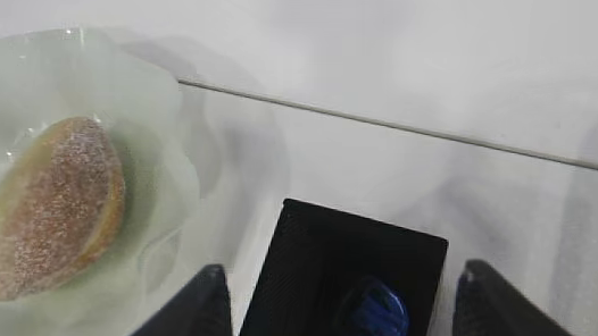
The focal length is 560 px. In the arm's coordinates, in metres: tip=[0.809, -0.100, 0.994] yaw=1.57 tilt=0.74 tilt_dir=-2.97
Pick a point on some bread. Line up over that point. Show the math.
Bread: pixel (49, 204)
Going straight down, the gripper lands at: (387, 308)
Error right in the image ≈ -0.180 m
Error up in the image ≈ 0.059 m
Image right, in the arm's axes = (cos(yaw), sin(yaw)) = (cos(1.57), sin(1.57)) = (0.001, 1.000)
Image up, in the arm's axes = (-sin(yaw), cos(yaw)) = (-1.000, 0.001)
Move = error right · image right + error up · image up = -0.180 · (0.001, 1.000) + 0.059 · (-1.000, 0.001) = (-0.059, -0.180) m
Goal = tip + move = (0.809, -0.100) + (-0.059, -0.180) = (0.750, -0.280) m
Length of the move = √((-0.059)² + (-0.180)²) = 0.189 m
Lined up to begin with (within 0.02 m)? 0.189 ≥ 0.02, so no
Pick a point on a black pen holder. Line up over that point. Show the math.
Black pen holder: pixel (343, 307)
Going straight down, the gripper lands at: (387, 308)
Error right in the image ≈ -0.024 m
Error up in the image ≈ 0.002 m
Image right, in the arm's axes = (cos(yaw), sin(yaw)) = (cos(1.57), sin(1.57)) = (0.001, 1.000)
Image up, in the arm's axes = (-sin(yaw), cos(yaw)) = (-1.000, 0.001)
Move = error right · image right + error up · image up = -0.024 · (0.001, 1.000) + 0.002 · (-1.000, 0.001) = (-0.002, -0.024) m
Goal = tip + move = (0.809, -0.100) + (-0.002, -0.024) = (0.807, -0.124) m
Length of the move = √((-0.002)² + (-0.024)²) = 0.024 m
Lined up to begin with (within 0.02 m)? 0.024 ≥ 0.02, so no
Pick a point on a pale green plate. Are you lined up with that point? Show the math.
Pale green plate: pixel (173, 154)
Going straight down, the gripper lands at: (387, 308)
Error right in the image ≈ -0.121 m
Error up in the image ≈ 0.090 m
Image right, in the arm's axes = (cos(yaw), sin(yaw)) = (cos(1.57), sin(1.57)) = (0.001, 1.000)
Image up, in the arm's axes = (-sin(yaw), cos(yaw)) = (-1.000, 0.001)
Move = error right · image right + error up · image up = -0.121 · (0.001, 1.000) + 0.090 · (-1.000, 0.001) = (-0.090, -0.121) m
Goal = tip + move = (0.809, -0.100) + (-0.090, -0.121) = (0.719, -0.221) m
Length of the move = √((-0.090)² + (-0.121)²) = 0.151 m
Lined up (within 0.02 m)? 0.151 ≥ 0.02, so no
